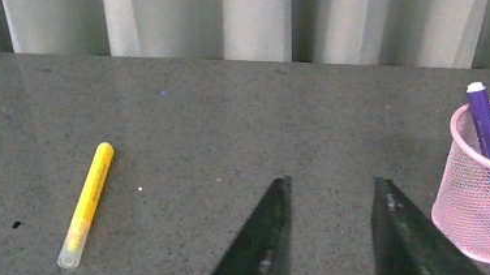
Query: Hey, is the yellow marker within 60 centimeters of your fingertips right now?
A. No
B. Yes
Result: B
